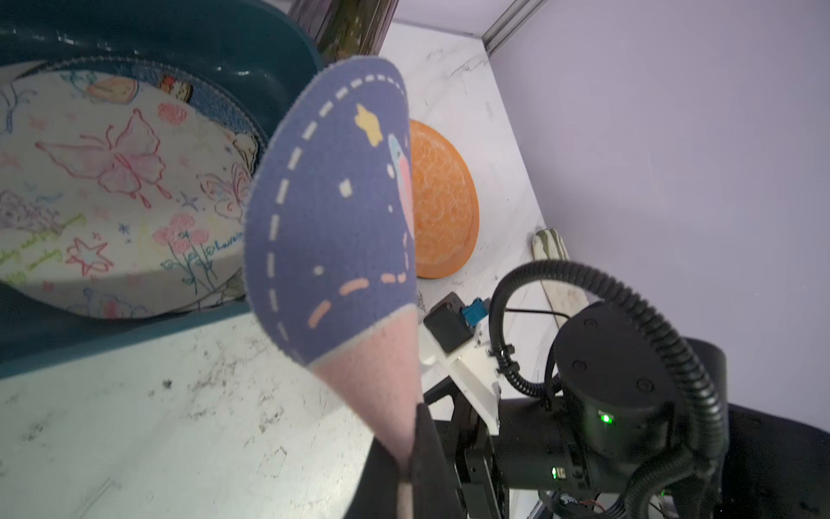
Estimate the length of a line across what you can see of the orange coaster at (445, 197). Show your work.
Real size ≈ 20.1 cm
Edges: (443, 136), (448, 275)
Size in pixels = √((448 − 443)² + (275 − 136)²) = 139 px
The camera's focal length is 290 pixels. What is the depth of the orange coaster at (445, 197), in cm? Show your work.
Depth = focal length × real size / size in pixels = 290 × 20.1 / 139 = 41.9 cm
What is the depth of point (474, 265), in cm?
44.2
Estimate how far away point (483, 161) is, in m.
0.50
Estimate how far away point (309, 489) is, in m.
0.27
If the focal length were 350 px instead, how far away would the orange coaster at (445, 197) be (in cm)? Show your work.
Depth = focal length × real size / size in pixels = 350 × 20.1 / 139 = 50.6 cm
